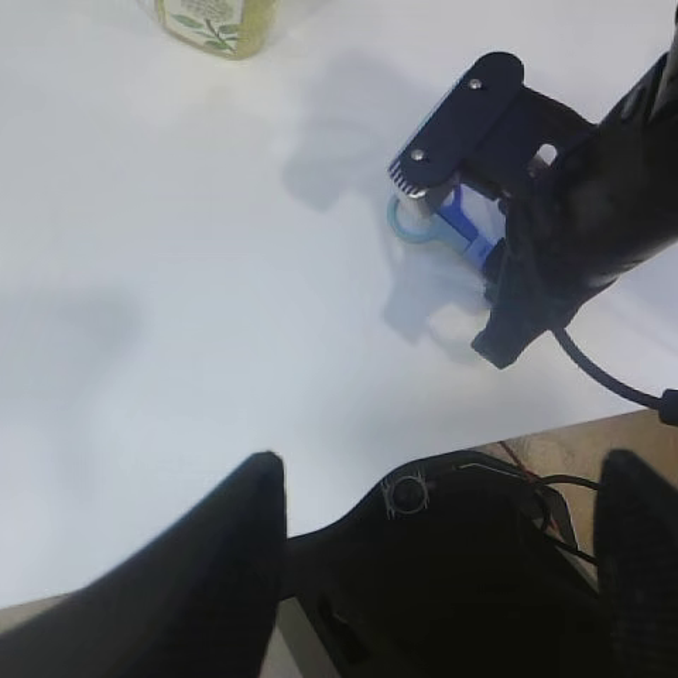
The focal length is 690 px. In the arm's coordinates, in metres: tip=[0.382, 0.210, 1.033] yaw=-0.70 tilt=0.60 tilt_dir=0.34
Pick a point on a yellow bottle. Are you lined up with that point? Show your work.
Yellow bottle: pixel (229, 28)
Where the gripper would land if lowered vertically: (273, 439)
Gap right in the image ≈ -0.034 m
Gap up in the image ≈ 0.214 m
Image right, in the arm's axes = (cos(yaw), sin(yaw)) = (cos(-0.70), sin(-0.70)) = (0.765, -0.644)
Image up, in the arm's axes = (-sin(yaw), cos(yaw)) = (0.644, 0.765)
Move = gap right × image right + gap up × image up = -0.034 × (0.765, -0.644) + 0.214 × (0.644, 0.765) = (0.112, 0.186) m
Goal = tip + move = (0.382, 0.210) + (0.112, 0.186) = (0.494, 0.396) m
Distance to move = √(0.112² + 0.186²) = 0.217 m
Lined up (within 0.02 m)? 0.217 ≥ 0.02, so no
